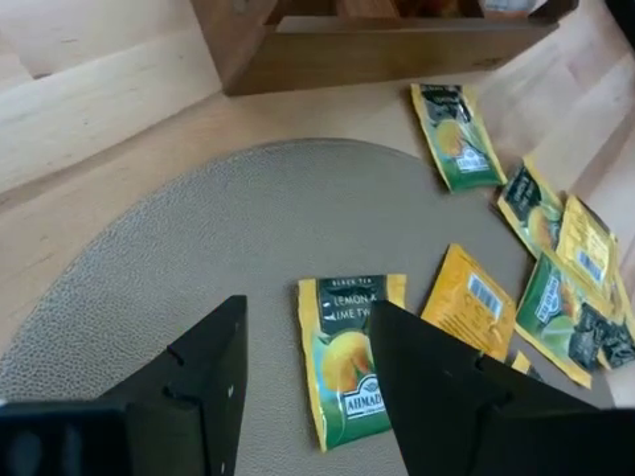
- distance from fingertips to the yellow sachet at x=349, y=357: 4.1 inches
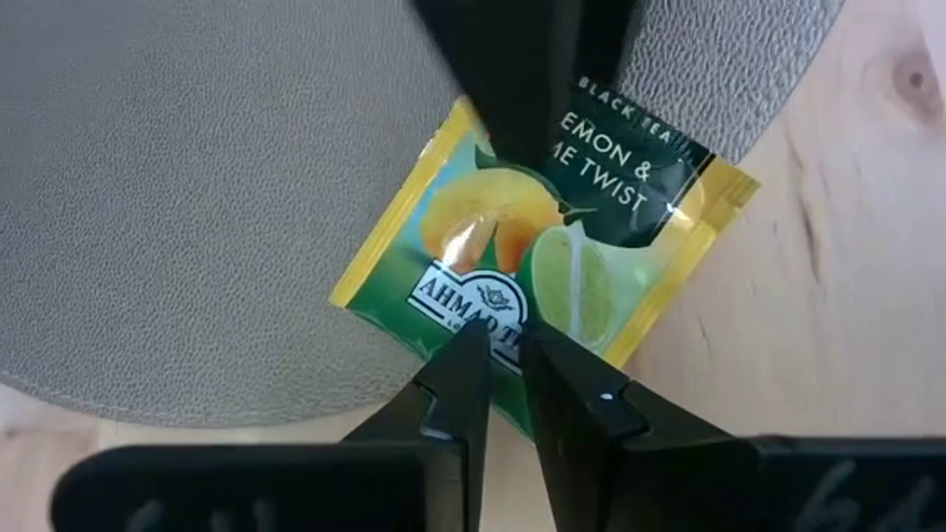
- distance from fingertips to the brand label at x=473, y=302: 0.6 inches
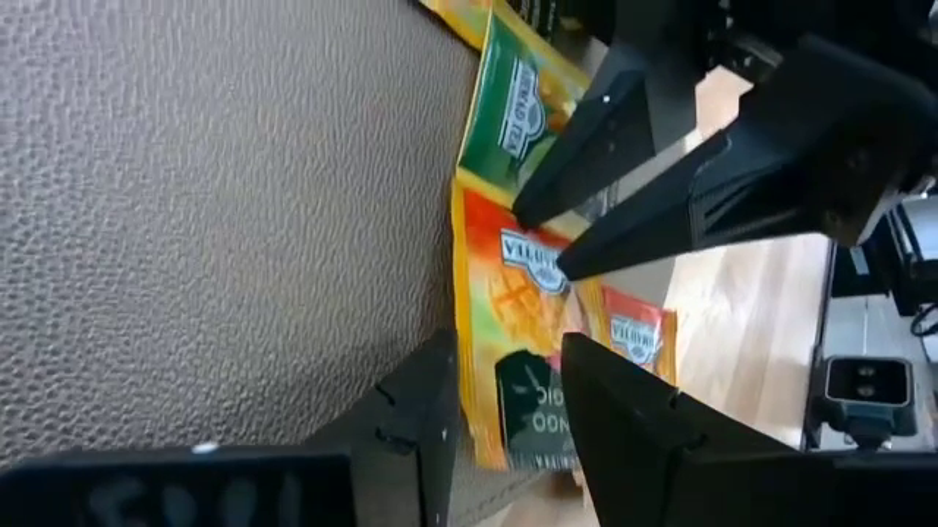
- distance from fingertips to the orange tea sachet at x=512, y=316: 0.9 inches
